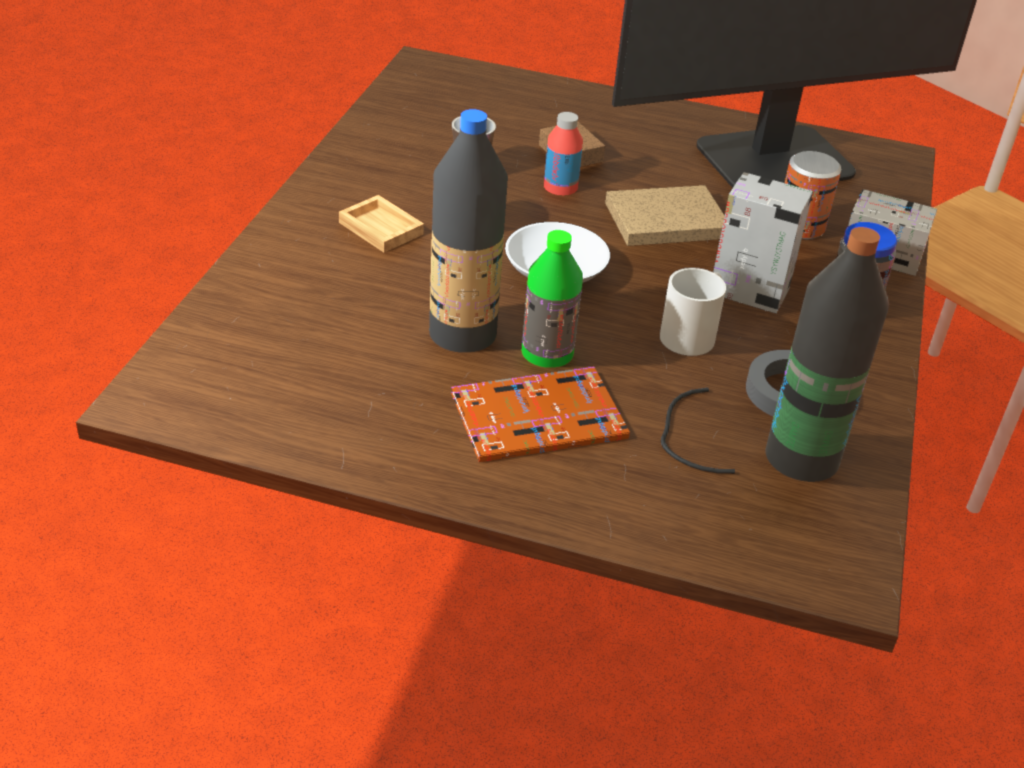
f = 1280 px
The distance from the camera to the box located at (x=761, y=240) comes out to 1.68 m.
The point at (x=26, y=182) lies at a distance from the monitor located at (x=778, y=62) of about 2.28 m.
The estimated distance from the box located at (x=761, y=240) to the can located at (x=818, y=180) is 0.20 m.
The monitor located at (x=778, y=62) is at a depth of 1.94 m.
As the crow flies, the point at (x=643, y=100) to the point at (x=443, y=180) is 0.53 m.
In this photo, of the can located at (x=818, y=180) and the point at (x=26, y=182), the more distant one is the point at (x=26, y=182).
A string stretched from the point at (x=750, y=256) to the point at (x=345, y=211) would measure 0.58 m.
